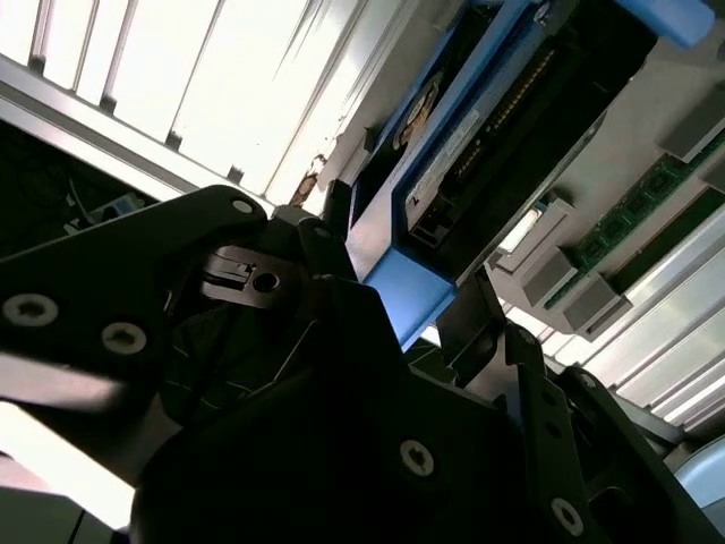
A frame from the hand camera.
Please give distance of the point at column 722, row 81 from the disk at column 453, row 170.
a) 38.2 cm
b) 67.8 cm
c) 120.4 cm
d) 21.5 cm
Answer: d) 21.5 cm
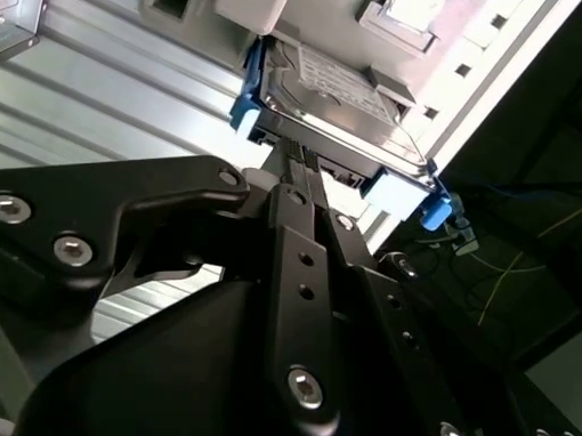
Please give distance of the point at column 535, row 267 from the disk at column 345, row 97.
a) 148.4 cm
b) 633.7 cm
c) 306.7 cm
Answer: a) 148.4 cm
